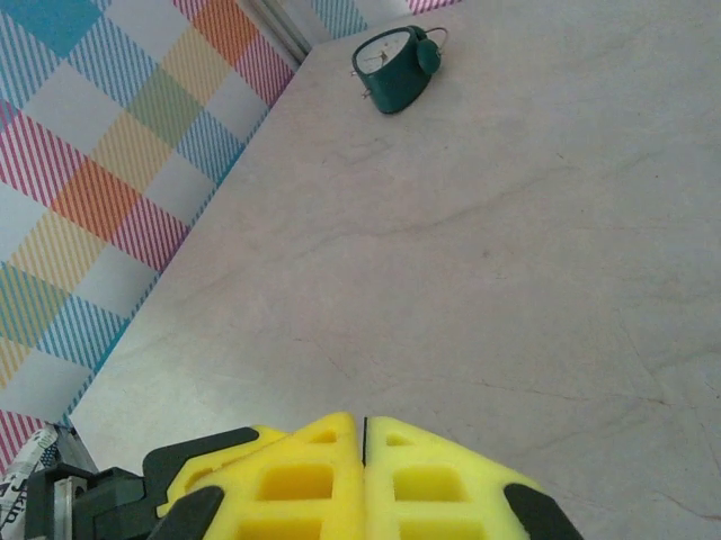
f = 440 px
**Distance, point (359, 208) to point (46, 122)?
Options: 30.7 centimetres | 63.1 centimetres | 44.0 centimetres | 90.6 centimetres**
44.0 centimetres

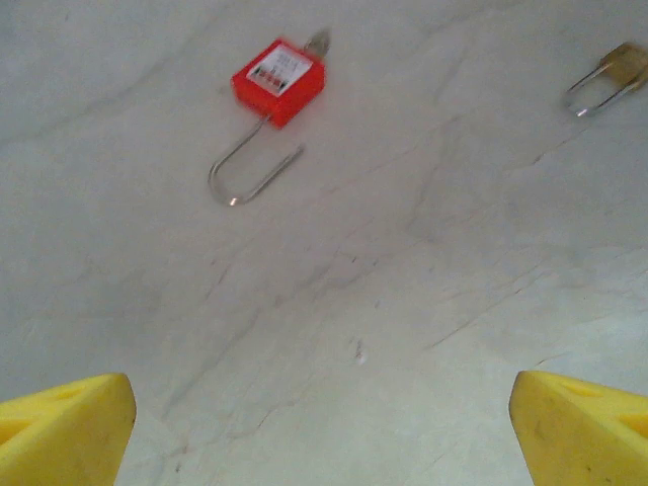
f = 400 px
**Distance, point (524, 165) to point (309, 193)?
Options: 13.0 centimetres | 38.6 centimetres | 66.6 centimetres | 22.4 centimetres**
13.0 centimetres

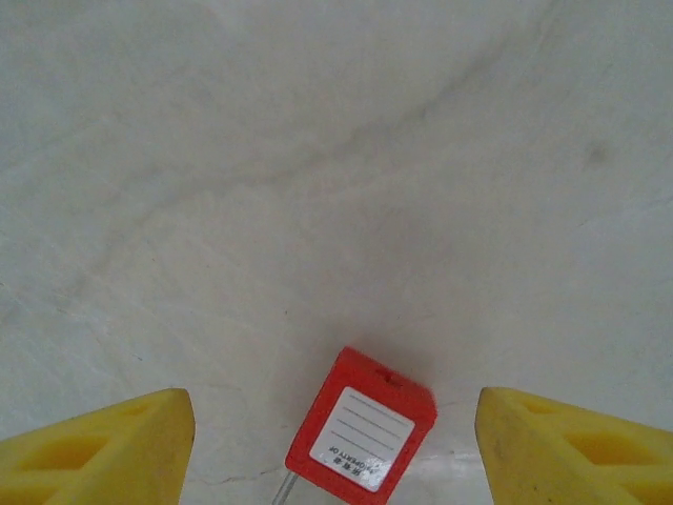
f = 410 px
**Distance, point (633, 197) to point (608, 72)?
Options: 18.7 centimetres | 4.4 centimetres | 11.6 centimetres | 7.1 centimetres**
4.4 centimetres

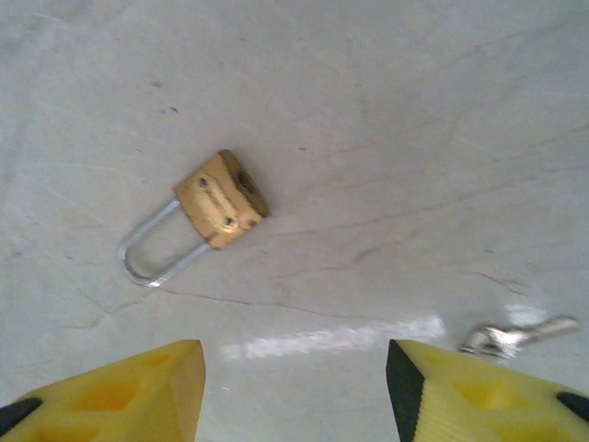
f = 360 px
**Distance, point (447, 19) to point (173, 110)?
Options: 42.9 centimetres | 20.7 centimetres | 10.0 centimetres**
10.0 centimetres

